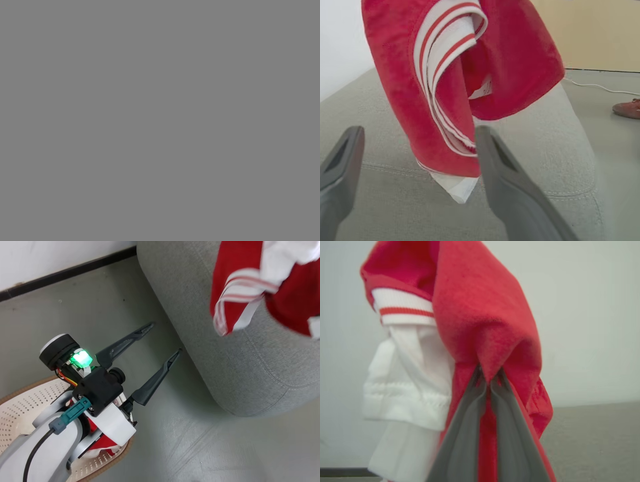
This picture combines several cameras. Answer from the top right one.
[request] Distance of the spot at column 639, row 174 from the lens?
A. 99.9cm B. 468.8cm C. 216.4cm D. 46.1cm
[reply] A.
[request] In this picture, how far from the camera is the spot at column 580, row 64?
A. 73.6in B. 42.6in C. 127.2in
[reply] A.
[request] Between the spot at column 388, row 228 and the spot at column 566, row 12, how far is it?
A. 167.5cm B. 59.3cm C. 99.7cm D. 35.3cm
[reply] A.
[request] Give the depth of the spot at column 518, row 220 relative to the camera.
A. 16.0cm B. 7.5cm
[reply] B.
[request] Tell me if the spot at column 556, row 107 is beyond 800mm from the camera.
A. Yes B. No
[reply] B.
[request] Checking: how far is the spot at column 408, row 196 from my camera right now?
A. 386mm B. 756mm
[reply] A.
